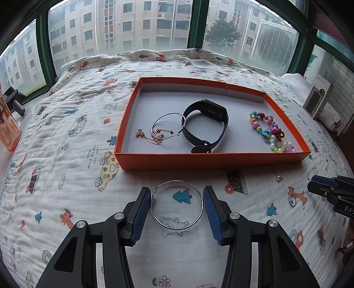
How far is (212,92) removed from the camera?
267mm

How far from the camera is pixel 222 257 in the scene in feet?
0.311

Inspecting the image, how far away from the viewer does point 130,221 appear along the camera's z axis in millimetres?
71

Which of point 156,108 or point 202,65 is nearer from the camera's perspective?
point 156,108

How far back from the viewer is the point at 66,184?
12.4cm

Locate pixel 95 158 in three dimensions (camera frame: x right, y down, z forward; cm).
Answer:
(-10.3, 0.6, 15.0)

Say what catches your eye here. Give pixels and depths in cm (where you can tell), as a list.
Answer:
- shallow orange cardboard tray (212, 158): 13.5 cm
- cartoon-print quilted bedspread (72, 172): 13.4 cm
- crinkled cotton quilt (66, 155): 14.8 cm
- thin silver hoop earring (176, 205)
- black watch strap (205, 126): 19.9 cm

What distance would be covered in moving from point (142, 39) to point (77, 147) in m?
0.450

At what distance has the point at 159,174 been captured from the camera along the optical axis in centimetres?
14.6

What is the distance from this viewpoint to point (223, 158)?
138mm

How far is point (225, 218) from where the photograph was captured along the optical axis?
7.4 cm

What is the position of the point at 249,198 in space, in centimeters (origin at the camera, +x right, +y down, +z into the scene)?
(8.2, 5.1, 13.4)

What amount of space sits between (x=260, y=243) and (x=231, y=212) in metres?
0.032

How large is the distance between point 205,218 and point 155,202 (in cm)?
5.1

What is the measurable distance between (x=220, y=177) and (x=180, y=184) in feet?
0.157

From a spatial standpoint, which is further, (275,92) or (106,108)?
(275,92)

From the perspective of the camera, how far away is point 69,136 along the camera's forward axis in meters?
0.169

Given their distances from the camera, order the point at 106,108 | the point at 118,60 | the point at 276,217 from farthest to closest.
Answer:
the point at 118,60 > the point at 106,108 > the point at 276,217
